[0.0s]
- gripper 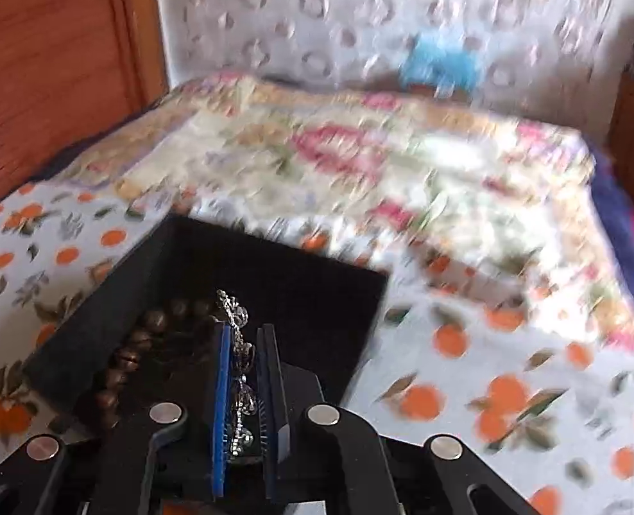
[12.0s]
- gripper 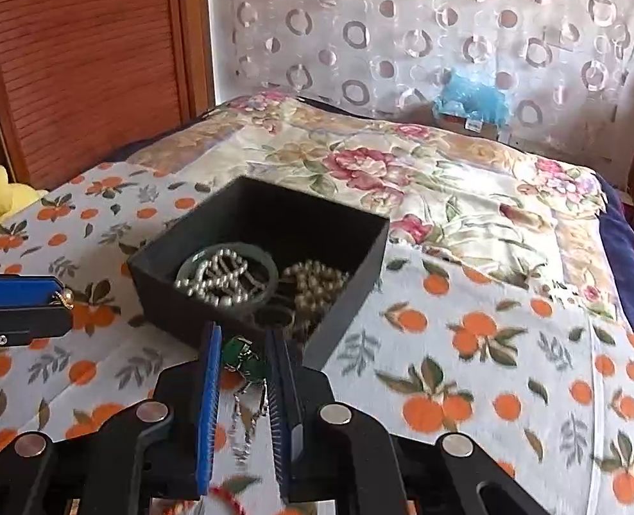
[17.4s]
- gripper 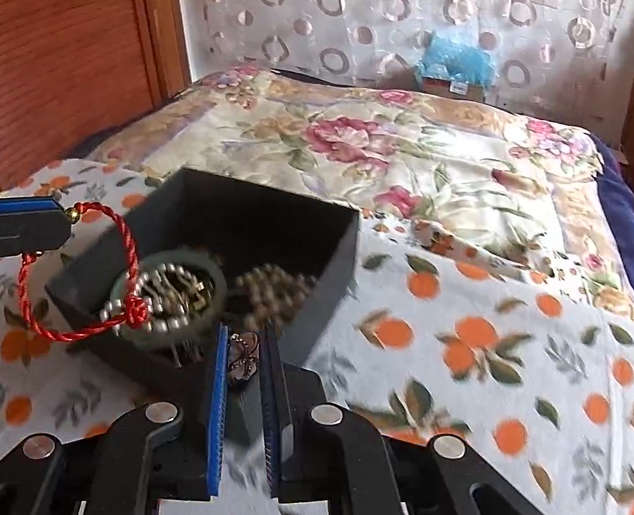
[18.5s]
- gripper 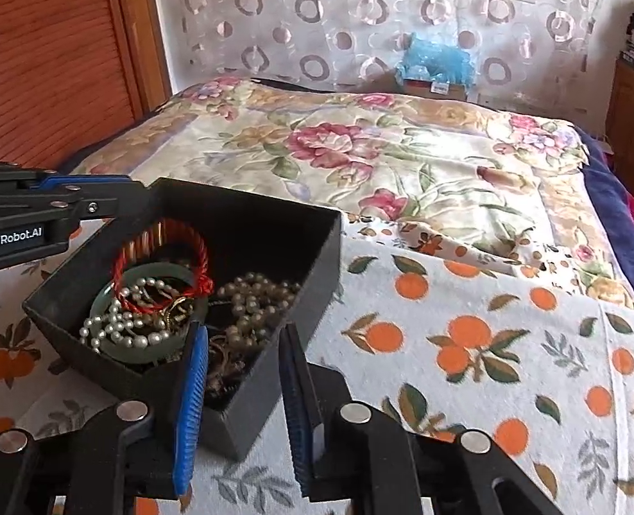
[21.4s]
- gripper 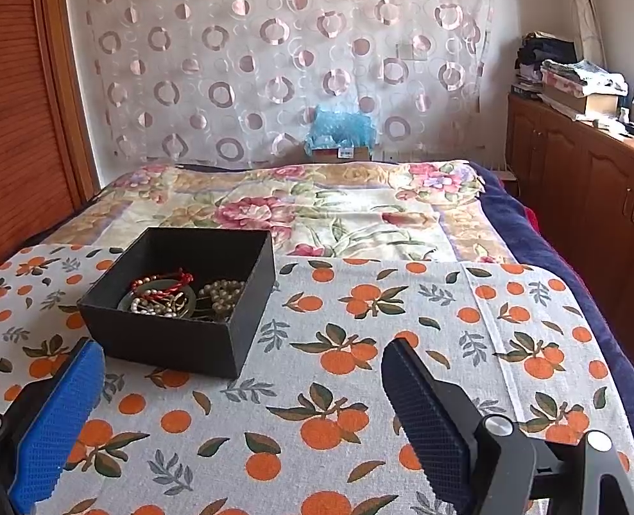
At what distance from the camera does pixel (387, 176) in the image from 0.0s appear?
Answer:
Approximately 88.9 centimeters.
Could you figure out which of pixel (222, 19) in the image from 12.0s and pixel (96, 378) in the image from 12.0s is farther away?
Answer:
The farther one is pixel (222, 19) in the image from 12.0s.
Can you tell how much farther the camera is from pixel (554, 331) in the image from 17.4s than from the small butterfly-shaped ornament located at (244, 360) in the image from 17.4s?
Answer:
Just about 10.8 centimeters.
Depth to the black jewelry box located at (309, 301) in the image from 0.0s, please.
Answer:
Maybe 20.3 centimeters.
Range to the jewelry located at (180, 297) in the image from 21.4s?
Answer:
Maybe 32.6 centimeters.
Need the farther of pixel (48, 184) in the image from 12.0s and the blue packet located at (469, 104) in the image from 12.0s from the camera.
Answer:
The blue packet located at (469, 104) in the image from 12.0s is further.
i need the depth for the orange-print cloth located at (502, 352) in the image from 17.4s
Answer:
Looks like 21.3 centimeters.
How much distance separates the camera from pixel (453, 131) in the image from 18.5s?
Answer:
That's 108.0 centimeters.
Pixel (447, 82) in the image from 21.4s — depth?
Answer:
Maybe 188.2 centimeters.
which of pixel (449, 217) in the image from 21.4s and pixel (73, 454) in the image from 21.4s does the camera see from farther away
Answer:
The farther one is pixel (449, 217) in the image from 21.4s.
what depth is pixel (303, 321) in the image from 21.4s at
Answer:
That's 33.1 centimeters.
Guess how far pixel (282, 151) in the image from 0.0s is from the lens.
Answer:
Looks like 96.9 centimeters.
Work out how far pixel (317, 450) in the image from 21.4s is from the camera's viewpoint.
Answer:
Roughly 22.8 centimeters from the viewpoint.
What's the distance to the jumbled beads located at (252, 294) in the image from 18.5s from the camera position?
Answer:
The camera is 21.8 centimeters from the jumbled beads located at (252, 294) in the image from 18.5s.
